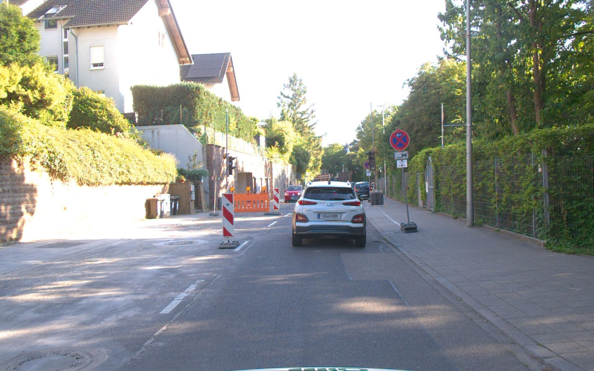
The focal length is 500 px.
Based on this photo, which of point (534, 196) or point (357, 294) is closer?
point (357, 294)

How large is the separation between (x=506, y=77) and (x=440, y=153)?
7365 mm

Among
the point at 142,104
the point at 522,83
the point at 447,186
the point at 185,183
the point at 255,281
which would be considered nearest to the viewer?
the point at 255,281

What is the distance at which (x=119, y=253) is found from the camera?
11465 mm

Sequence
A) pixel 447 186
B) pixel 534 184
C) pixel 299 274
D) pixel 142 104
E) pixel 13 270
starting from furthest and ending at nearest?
pixel 142 104, pixel 447 186, pixel 534 184, pixel 13 270, pixel 299 274

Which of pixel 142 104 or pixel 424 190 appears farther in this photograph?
pixel 142 104

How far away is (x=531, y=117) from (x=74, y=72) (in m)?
30.2

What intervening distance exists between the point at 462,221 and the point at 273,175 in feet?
116

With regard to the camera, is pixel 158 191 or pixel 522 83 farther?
pixel 158 191

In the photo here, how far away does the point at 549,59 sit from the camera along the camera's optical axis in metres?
15.3

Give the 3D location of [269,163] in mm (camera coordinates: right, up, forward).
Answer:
(-3233, 1845, 50727)

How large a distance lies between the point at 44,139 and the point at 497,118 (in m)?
14.3

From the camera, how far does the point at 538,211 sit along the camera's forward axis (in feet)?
37.7

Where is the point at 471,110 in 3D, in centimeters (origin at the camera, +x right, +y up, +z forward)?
(516, 211, 1526)

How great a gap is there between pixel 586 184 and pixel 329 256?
18.8 feet

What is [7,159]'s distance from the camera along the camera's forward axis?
516 inches

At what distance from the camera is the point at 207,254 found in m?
10.9

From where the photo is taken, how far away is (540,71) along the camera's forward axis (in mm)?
14200

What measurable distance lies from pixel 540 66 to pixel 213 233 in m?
10.8

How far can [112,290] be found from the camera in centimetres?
739

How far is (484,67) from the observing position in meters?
16.1

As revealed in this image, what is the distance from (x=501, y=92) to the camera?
53.3 ft

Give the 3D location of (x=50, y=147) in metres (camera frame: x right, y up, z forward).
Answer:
(-7.54, 1.02, 14.96)
